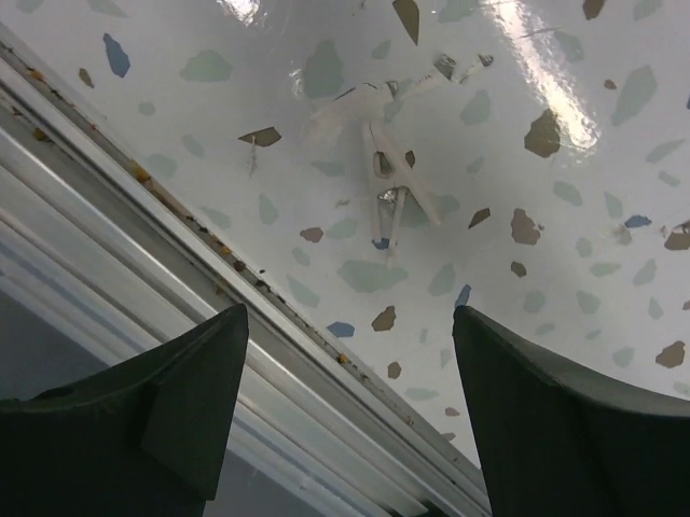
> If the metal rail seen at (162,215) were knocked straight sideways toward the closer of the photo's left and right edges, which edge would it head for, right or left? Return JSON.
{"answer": "left"}
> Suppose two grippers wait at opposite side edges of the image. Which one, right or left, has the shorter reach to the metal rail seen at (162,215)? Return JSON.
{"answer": "left"}
